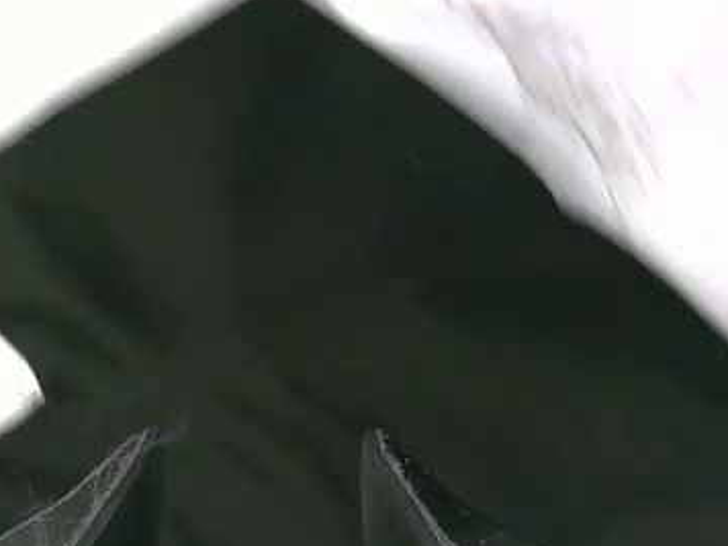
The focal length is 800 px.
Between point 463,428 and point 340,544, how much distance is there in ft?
0.175

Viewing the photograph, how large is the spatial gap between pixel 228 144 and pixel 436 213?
0.062 meters

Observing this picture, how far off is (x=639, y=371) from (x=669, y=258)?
0.028 metres

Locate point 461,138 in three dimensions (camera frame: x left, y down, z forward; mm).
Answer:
(-24, -34, 210)

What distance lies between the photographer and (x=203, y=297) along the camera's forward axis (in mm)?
235

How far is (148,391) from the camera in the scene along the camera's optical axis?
0.805 feet

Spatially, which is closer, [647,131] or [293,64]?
[647,131]

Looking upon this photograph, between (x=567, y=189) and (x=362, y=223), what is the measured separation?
0.052m

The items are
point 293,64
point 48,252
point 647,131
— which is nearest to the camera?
point 647,131

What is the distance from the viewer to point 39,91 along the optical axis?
0.243 meters

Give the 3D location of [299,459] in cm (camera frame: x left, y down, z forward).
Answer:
(1.9, 5.5, 23.3)

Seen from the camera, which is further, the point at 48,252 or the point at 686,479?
the point at 48,252

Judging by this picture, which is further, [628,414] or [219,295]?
[219,295]

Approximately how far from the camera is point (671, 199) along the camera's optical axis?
0.653 feet

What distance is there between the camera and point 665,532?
0.208 m

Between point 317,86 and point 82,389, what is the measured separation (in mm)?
123

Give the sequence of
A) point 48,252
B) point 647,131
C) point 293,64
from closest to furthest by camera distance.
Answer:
point 647,131
point 293,64
point 48,252

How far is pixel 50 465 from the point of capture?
0.260 metres

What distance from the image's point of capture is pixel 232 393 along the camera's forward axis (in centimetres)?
23.7

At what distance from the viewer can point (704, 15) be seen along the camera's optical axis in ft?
0.633

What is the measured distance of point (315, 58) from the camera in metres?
0.217

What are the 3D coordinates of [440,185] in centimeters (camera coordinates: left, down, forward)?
(-1.9, -2.2, 21.2)

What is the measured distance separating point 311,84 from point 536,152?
6.1 centimetres
